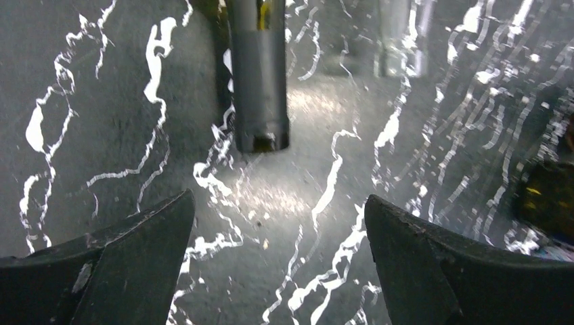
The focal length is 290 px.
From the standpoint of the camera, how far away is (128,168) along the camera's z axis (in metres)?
0.19

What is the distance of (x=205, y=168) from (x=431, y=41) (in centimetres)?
19.8

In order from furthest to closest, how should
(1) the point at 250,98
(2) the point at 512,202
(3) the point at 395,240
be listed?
(2) the point at 512,202 → (1) the point at 250,98 → (3) the point at 395,240

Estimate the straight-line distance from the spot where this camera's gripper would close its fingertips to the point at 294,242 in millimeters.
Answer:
101

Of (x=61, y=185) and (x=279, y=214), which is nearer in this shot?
(x=61, y=185)

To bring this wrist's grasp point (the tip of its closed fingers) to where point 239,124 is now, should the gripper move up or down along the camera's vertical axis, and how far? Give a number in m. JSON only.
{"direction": "up", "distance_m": 0.038}

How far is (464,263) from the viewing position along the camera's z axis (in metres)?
0.07

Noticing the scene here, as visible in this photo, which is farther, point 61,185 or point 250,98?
point 61,185

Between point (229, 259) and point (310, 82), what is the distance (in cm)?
14.7

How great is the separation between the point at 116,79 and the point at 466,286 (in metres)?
0.20

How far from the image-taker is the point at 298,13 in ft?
0.64

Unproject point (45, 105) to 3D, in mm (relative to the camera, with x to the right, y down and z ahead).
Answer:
(-140, -35, 171)

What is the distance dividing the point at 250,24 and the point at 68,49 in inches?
4.52

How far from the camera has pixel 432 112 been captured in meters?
0.24

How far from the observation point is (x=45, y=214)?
0.18 meters

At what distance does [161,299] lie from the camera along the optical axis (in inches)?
4.33

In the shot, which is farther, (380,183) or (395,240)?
(380,183)

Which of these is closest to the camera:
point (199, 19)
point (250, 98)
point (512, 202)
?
point (250, 98)

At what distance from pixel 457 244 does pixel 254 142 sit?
0.316 feet

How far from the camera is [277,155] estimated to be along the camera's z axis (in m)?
0.22

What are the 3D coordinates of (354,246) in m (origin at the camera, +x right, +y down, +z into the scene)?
(0.063, 0.070, 0.255)

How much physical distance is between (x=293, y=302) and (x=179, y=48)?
218 mm

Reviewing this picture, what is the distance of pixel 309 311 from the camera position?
0.852ft

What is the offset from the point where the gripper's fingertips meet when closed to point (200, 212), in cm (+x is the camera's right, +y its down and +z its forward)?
(-5.6, 1.6, 6.2)

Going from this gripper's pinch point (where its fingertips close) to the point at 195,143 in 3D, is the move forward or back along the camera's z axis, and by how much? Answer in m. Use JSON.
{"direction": "forward", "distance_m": 0.050}

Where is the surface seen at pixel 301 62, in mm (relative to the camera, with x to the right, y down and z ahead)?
(14, -72, 205)

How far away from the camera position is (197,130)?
0.20 meters
